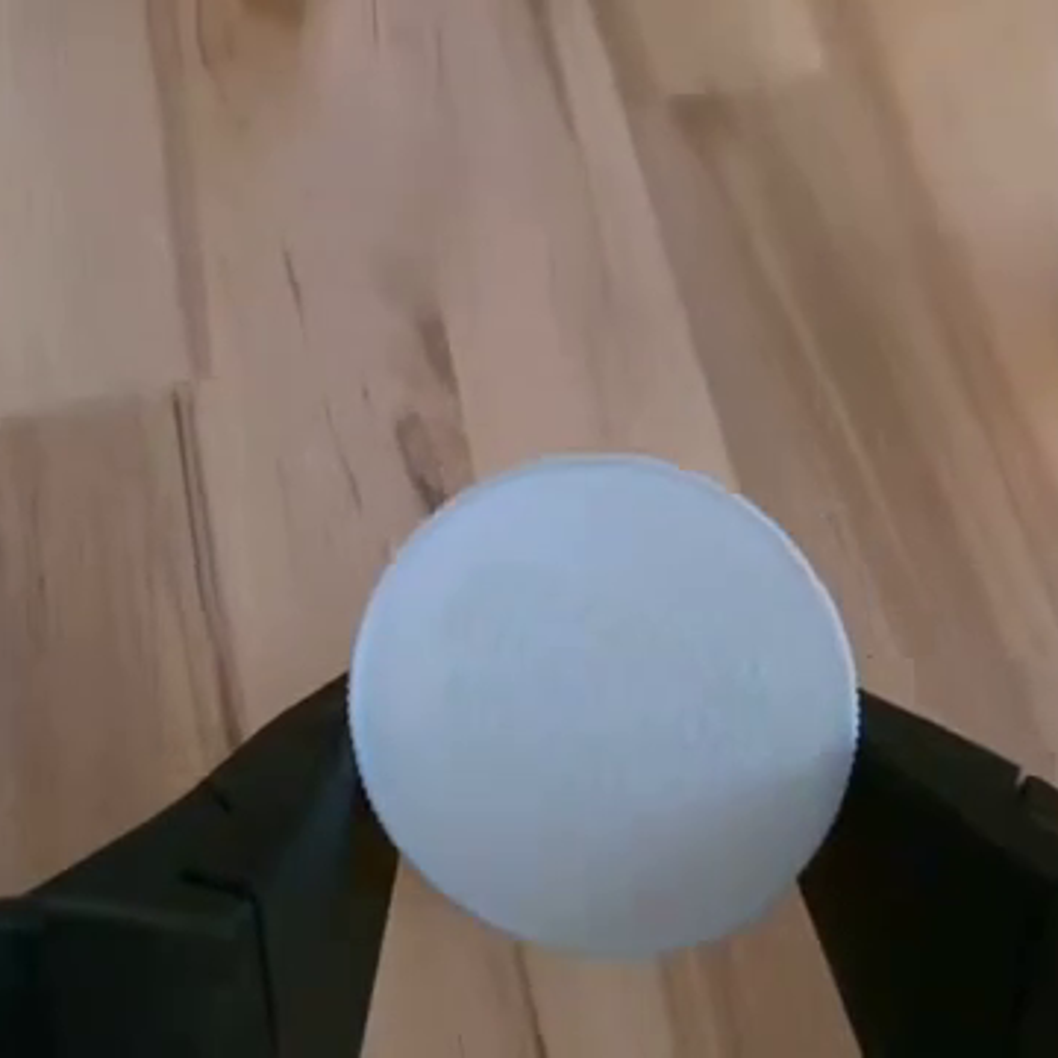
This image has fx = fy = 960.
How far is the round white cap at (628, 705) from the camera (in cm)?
8.0
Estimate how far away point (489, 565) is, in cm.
8.2
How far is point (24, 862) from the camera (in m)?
0.15
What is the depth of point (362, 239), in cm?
18.5
